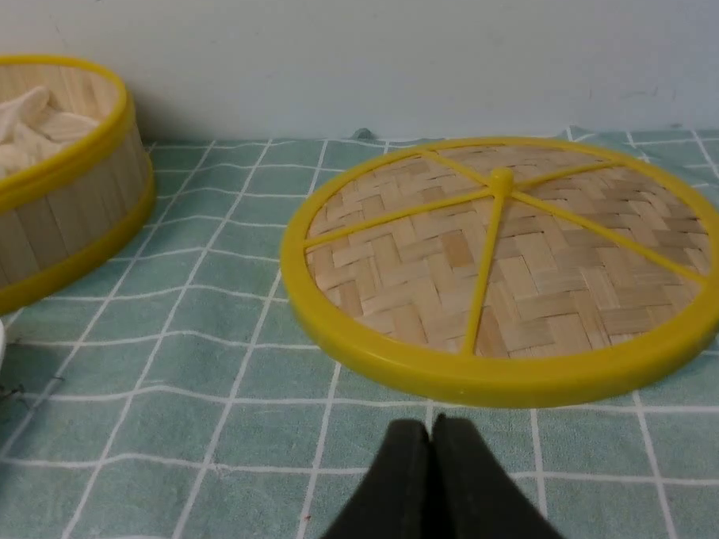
Work out how far the basket seen at (18, 226) is from the camera's viewpoint. Measure in centimetres. Number only.

40.5

Depth check: is the spot at pixel (617, 396) in front of the spot at pixel (274, 330) from the camera's point of view?

yep

How far is the spot at pixel (524, 433) from where the picture was taken (centimetres)? Number only.

30.6

The spot at pixel (296, 154) closer than 30 centimeters to the lens?

nope

The spot at pixel (109, 320) is less than 50 centimeters from camera, true?

yep

Guess how far the spot at pixel (66, 231) is from the lens. Measure in centimetres. Number only.

42.7

Depth reading at the spot at pixel (19, 209) (centimetres)? Number only.

40.2

Kindly provide the distance between the spot at pixel (109, 320) and the basket seen at (18, 226). Measure in centimetres. Number only.

7.0

